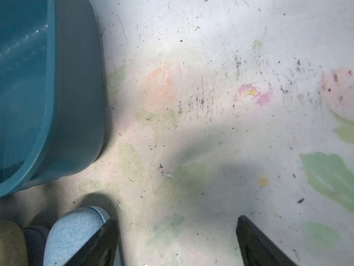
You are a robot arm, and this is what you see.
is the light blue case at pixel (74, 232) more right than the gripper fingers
no

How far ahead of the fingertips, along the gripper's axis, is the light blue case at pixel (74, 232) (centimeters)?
1.7

